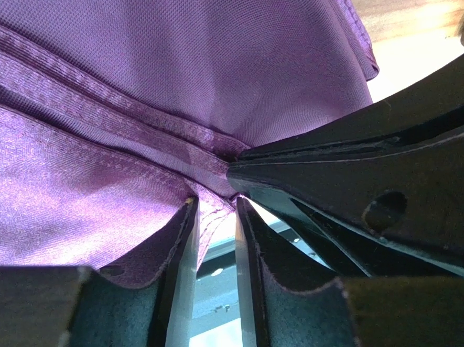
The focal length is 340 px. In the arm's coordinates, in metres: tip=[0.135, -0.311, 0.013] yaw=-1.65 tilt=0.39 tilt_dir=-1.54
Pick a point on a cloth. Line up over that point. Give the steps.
Cloth: pixel (82, 86)
Where the gripper would land: (217, 205)
Offset right in the image ≈ -0.038 m
Offset up in the image ≈ 0.070 m
Image right, in the arm's axes = (cos(yaw), sin(yaw)) = (cos(-1.65), sin(-1.65)) = (-0.079, -0.997)
Image up, in the arm's axes = (-sin(yaw), cos(yaw)) = (0.997, -0.079)
Move = offset right × image right + offset up × image up = -0.038 × (-0.079, -0.997) + 0.070 × (0.997, -0.079) = (0.073, 0.032) m
Goal = tip + move = (0.135, -0.311) + (0.073, 0.032) = (0.208, -0.279) m
Length of the move = √(0.073² + 0.032²) = 0.080 m
Lined up already (within 0.02 m)? 0.080 ≥ 0.02, so no
